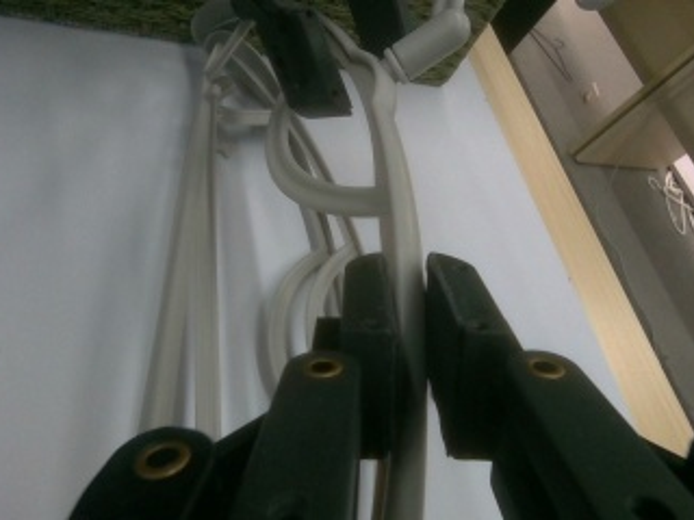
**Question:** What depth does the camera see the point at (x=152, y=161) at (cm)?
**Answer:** Close to 28.7 cm.

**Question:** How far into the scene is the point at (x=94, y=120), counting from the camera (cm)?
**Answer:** 28.5 cm.

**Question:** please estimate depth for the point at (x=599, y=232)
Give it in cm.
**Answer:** Around 163.9 cm.

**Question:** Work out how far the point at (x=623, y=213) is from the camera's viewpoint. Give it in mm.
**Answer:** Approximately 1760 mm.

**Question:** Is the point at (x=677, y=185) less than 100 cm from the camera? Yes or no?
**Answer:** no

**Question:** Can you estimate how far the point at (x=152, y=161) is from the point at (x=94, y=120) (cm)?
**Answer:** They're about 4.2 cm apart.

